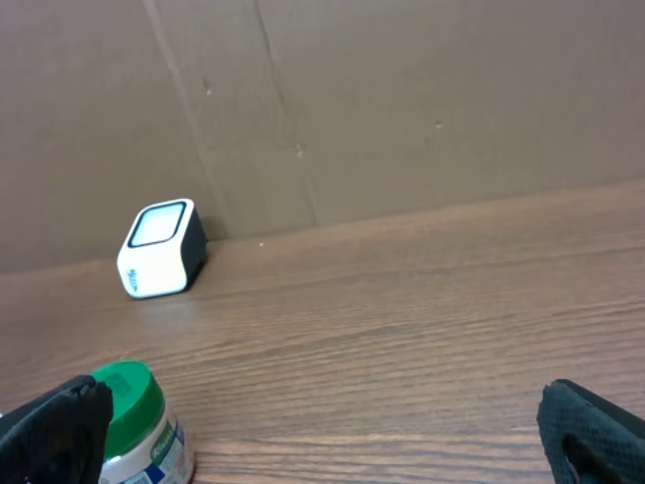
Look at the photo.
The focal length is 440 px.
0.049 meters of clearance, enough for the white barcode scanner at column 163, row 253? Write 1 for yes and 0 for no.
0
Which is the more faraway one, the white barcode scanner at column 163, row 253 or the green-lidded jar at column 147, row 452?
The white barcode scanner
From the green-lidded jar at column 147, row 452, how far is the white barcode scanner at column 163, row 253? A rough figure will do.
~13 inches
